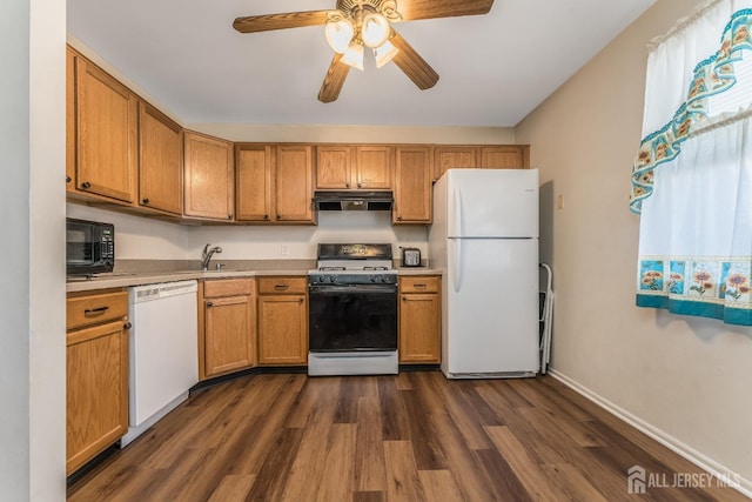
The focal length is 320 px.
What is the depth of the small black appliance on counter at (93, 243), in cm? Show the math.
Edges: (87, 220), (87, 276)
Real size ≈ 31.0 cm
Size in pixels = 276 − 220 = 56 px
Depth = focal length × real size ÷ size in pixels = 320 × 31.0 ÷ 56 = 177.1 cm
